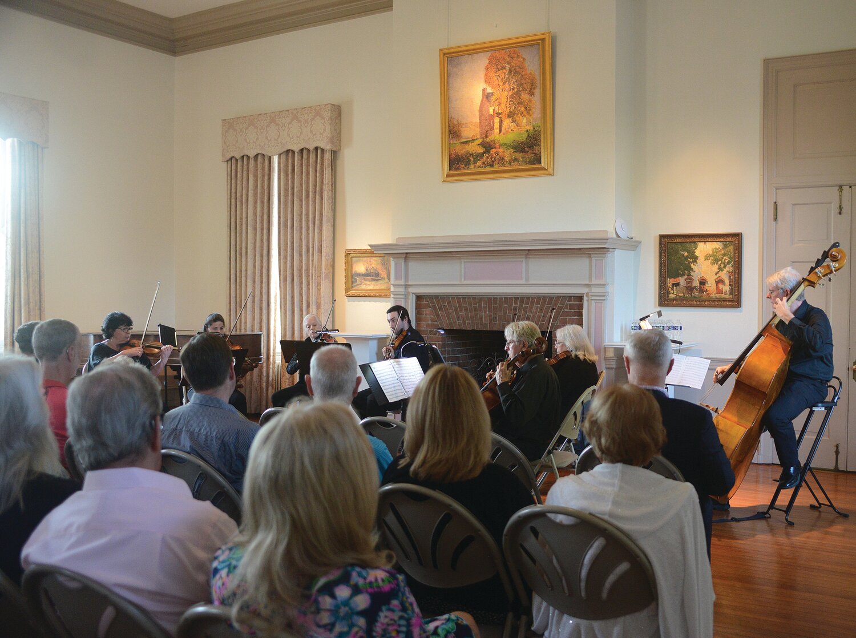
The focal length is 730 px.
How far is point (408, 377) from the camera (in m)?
4.793
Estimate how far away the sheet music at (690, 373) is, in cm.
457.8
